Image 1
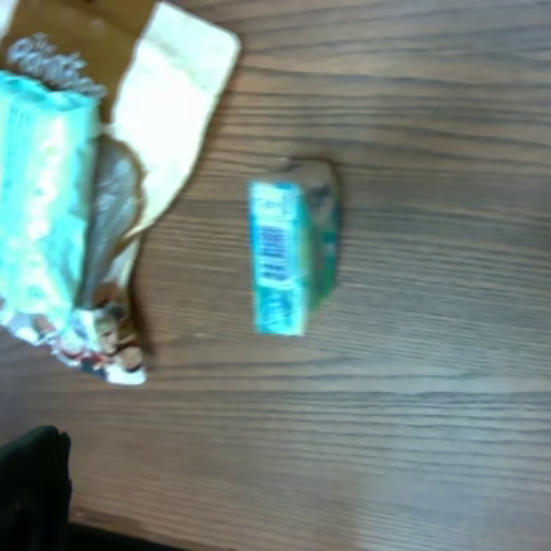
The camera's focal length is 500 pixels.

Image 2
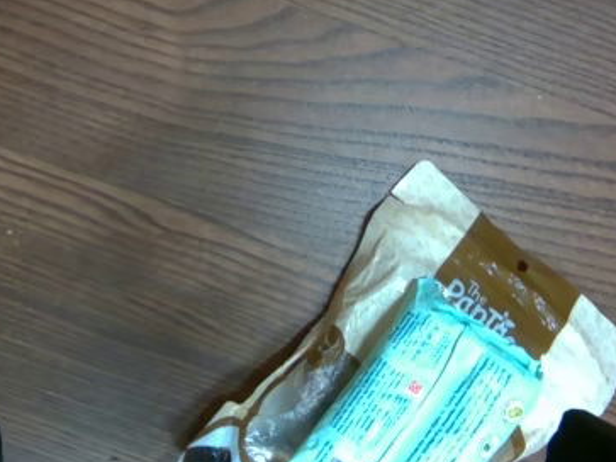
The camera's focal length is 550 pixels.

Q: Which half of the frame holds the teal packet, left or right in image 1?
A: left
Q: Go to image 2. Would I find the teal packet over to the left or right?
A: right
